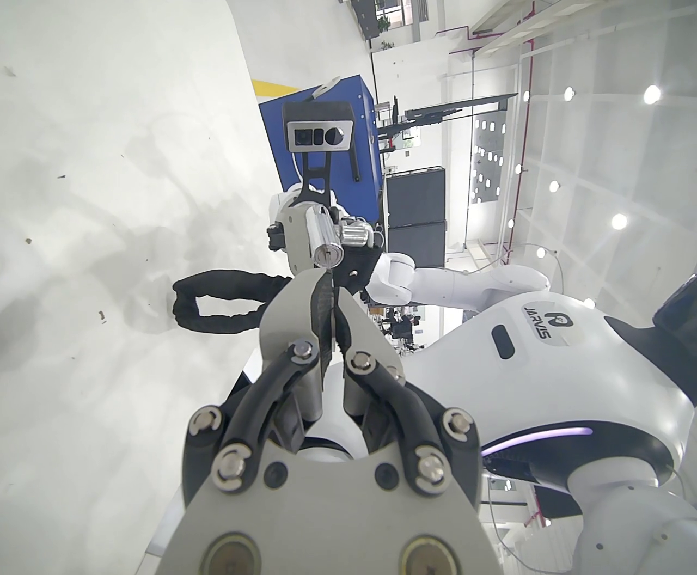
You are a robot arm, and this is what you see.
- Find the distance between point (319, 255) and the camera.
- 0.5 feet
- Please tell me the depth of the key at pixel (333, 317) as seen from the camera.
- 0.4 feet
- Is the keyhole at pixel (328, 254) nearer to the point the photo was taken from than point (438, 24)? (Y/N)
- Y
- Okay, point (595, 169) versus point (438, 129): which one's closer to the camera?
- point (595, 169)
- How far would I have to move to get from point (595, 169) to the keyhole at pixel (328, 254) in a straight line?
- 20.3 feet
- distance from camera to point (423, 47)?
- 18.1 feet
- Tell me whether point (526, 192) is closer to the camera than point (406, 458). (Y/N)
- N
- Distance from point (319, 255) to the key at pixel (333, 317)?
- 0.2 feet
